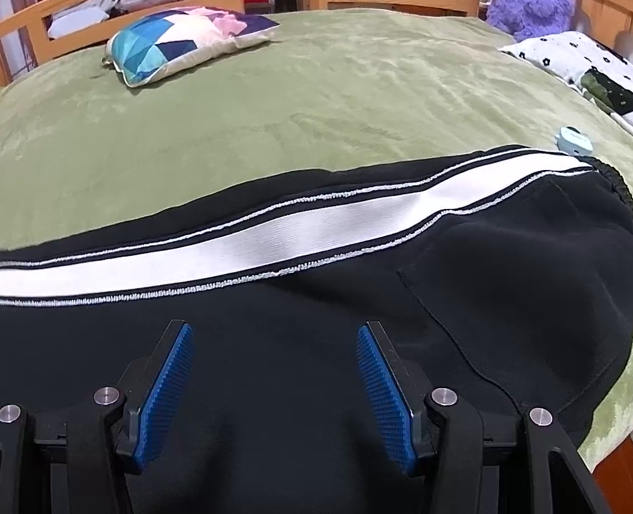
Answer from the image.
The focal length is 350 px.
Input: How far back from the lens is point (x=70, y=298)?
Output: 209 millimetres
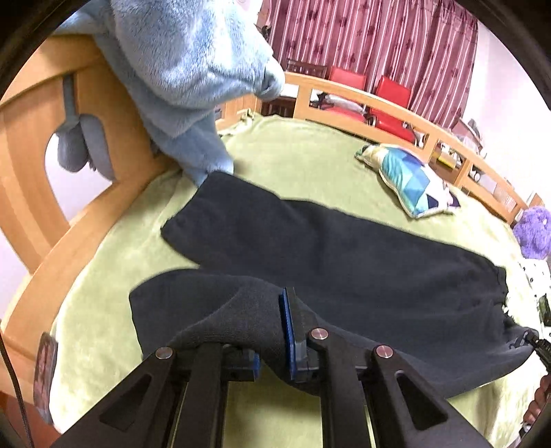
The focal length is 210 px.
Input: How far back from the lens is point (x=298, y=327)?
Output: 78 millimetres
